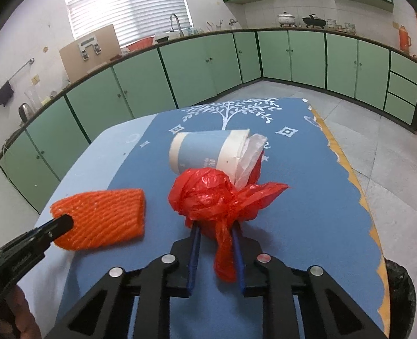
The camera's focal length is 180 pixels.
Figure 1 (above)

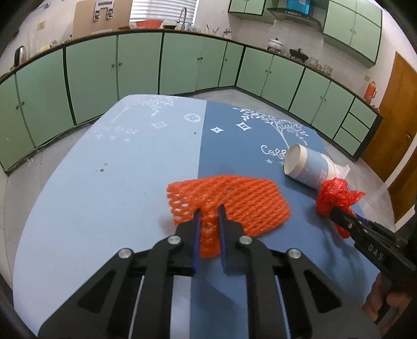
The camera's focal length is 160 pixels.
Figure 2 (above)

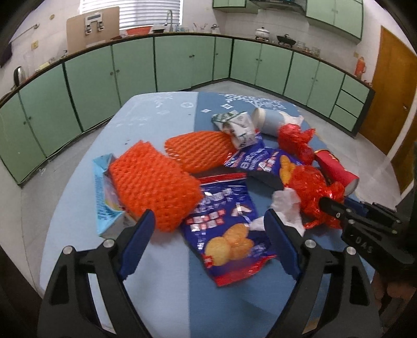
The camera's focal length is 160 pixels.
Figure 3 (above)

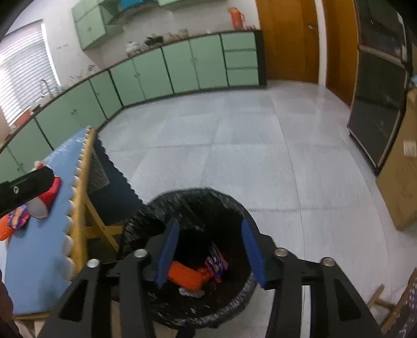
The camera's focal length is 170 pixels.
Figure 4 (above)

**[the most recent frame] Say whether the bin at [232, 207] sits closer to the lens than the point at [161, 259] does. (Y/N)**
N

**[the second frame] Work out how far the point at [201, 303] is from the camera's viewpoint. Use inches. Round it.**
~4 in

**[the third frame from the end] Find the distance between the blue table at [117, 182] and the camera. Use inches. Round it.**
~7 in

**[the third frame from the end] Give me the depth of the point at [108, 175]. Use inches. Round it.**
~7 in

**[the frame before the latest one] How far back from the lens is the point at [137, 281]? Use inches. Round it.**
~5 in

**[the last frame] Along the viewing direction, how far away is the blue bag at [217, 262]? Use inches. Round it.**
~18 in

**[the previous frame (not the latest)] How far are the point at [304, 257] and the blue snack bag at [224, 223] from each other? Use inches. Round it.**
~4 in

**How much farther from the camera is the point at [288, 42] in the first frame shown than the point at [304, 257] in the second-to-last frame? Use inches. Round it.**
57 in

